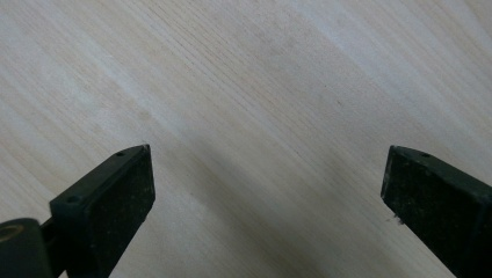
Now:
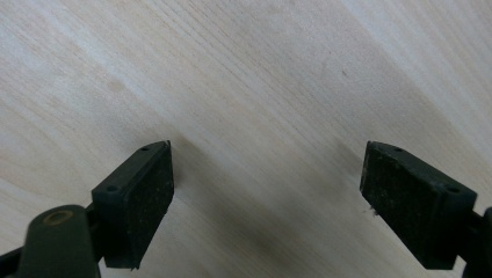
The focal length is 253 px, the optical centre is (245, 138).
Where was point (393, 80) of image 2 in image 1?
[387, 109]
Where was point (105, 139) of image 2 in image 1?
hidden
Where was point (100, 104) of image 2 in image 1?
[131, 131]
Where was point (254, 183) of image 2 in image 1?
[259, 202]
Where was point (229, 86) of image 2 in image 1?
[237, 115]
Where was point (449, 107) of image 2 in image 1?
[445, 133]
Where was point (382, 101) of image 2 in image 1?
[377, 128]
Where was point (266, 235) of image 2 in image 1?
[271, 253]
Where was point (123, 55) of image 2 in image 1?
[152, 90]
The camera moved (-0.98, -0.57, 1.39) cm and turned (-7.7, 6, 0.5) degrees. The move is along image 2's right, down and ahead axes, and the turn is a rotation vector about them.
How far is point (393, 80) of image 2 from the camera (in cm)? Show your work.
Match in image 1: (387, 109)
Lens distortion: small
Corrected for the turn = (387, 109) rotated by (7.7, -6, -0.5) degrees = (357, 75)
Shift in x = 357 - 393 = -36 px
Pixels from centre = 357 - 245 = 112 px
Depth = (focal length * move right - pixels from centre * move ahead) / shift = (253 * (-0.98) - 112 * 1.39) / (-36) = (-247.94 - 155.68) / (-36) = -403.62 / (-36) = 11.2 cm
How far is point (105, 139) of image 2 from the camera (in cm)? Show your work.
Match in image 1: hidden, so can't triangulate
Depth by eye: about 10.5 cm
